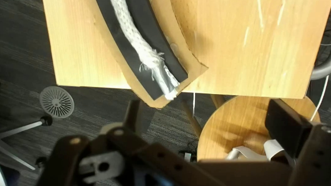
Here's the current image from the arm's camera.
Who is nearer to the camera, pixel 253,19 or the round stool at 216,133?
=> pixel 253,19
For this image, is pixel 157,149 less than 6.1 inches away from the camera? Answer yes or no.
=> yes
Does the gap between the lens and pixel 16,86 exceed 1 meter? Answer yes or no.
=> yes
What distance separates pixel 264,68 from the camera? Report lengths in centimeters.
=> 38.5
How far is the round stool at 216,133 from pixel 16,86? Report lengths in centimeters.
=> 139.1
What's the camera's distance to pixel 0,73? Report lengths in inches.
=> 56.2
